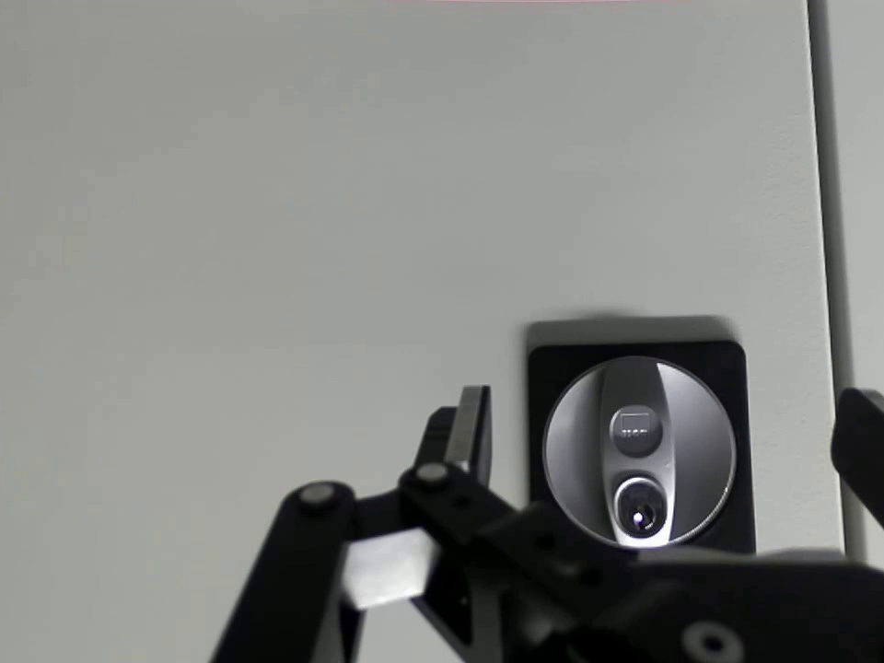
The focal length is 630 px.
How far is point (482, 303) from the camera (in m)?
0.266
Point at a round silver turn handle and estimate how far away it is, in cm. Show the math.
Location: (639, 451)
Opposite edges: (552, 409), (727, 496)
Size in the image = √((727 − 552)² + (496 − 409)²) = 195 px
Real size ≈ 7.4 cm
Distance = focal length × real size / size in the image = 630 × 7.4 / 195 = 23.9 cm
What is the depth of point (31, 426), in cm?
28.7
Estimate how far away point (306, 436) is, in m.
0.272
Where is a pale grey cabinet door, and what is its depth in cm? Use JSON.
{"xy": [323, 231], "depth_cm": 27.9}
